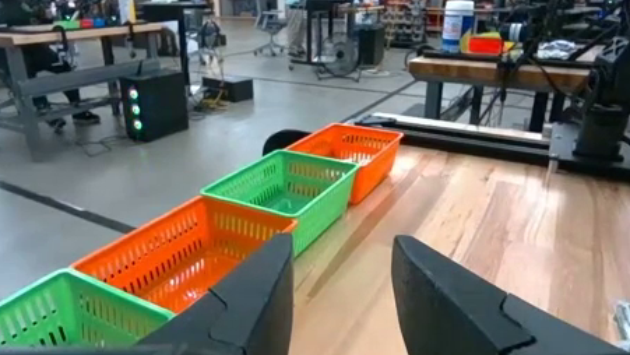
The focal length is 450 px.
Query: From this vantage point, how far off is the spot at (432, 23)? [mm] Answer in a sentence.
Result: The camera is separated from the spot at (432, 23) by 5794 mm.
Query: Which one is more in the foreground, the spot at (518, 260) or the spot at (155, 3)? Answer in a sentence.
Result: Between the spot at (518, 260) and the spot at (155, 3), the one closer to the camera is the spot at (518, 260).
Query: Nearer to camera: the spot at (479, 344), or the spot at (409, 16)? Answer in a sentence.
Result: Of the spot at (479, 344) and the spot at (409, 16), the lower depth value goes to the spot at (479, 344).
Query: How far away does the spot at (363, 312) sit from the point where this was shot? [mm] Answer in a sentence.
Result: The camera sees the spot at (363, 312) at a depth of 369 mm.
Query: Give me the depth of the spot at (331, 227). [mm] Answer in a sentence.
Result: The z-distance from the camera to the spot at (331, 227) is 504 mm.
